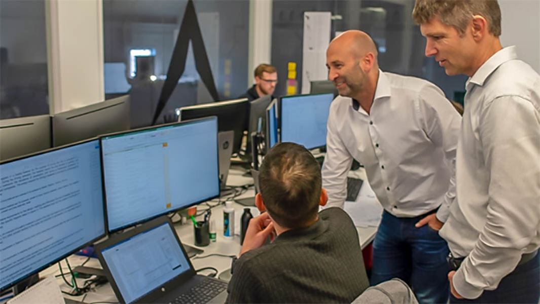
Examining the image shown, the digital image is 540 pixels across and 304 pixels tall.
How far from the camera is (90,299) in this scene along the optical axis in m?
1.68

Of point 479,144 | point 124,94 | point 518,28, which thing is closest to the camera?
point 479,144

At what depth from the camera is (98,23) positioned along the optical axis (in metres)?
3.66

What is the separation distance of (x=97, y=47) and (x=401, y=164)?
241 cm

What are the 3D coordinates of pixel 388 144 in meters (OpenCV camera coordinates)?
(0.49, -0.03, 2.20)

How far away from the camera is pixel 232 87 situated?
211 inches

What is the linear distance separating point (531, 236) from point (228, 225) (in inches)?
46.7

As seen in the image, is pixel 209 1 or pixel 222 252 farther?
pixel 209 1

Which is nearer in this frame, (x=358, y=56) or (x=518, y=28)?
(x=358, y=56)

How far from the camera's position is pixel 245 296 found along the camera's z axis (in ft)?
4.10

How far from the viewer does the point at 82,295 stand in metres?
1.70

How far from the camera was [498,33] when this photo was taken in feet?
5.16

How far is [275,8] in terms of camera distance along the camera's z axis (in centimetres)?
530

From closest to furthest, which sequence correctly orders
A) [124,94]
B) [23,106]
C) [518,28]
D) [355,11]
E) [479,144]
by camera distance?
[479,144], [518,28], [23,106], [124,94], [355,11]

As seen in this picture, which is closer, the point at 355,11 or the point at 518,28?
the point at 518,28

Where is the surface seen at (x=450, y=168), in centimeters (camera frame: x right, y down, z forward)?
(74, 7, 220)

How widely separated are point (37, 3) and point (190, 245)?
2.25m

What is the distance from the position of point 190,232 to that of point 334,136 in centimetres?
76

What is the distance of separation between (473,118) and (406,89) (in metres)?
0.66

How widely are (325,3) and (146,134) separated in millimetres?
3688

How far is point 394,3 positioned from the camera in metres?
4.84

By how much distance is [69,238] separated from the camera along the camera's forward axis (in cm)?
157

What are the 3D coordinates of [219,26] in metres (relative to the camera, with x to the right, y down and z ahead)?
(-0.49, -1.20, 5.10)
